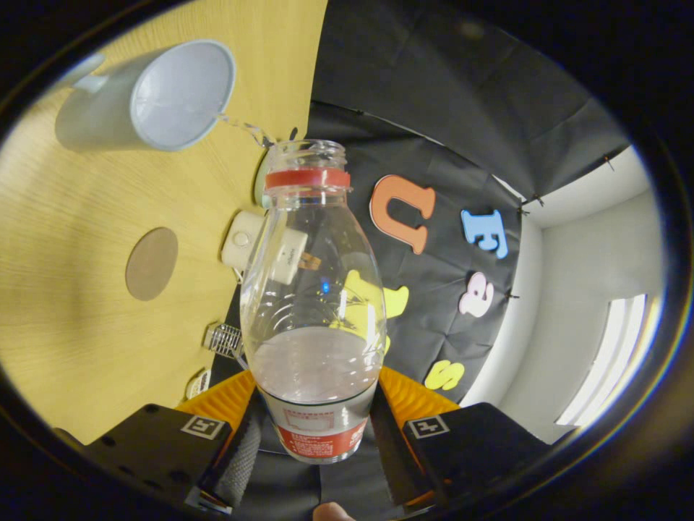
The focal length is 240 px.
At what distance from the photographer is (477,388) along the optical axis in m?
1.231

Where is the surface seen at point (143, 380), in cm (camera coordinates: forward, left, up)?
(21.2, 30.3, -21.0)

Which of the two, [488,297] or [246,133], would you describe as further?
[488,297]

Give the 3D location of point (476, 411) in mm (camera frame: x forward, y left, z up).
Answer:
(67, -57, -69)

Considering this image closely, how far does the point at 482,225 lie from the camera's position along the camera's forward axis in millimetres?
1131

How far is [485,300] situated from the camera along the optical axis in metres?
1.131

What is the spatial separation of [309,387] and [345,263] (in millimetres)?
59

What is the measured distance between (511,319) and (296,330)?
1.762m

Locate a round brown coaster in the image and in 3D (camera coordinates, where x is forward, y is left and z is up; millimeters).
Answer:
(152,263), at (207, 224, -1)

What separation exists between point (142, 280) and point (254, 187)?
0.319 m

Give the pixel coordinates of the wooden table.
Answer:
(64, 289)

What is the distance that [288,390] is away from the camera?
0.083 metres

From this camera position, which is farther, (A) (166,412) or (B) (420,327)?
(B) (420,327)

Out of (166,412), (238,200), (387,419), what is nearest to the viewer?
(166,412)

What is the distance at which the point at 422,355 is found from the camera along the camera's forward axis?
98.0 cm

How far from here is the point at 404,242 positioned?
0.949m

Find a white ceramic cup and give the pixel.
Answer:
[152, 102]

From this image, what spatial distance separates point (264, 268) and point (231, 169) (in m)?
0.326

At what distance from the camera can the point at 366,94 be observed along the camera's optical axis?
2.523 feet

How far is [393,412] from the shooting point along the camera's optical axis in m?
0.082

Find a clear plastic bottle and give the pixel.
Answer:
(310,289)
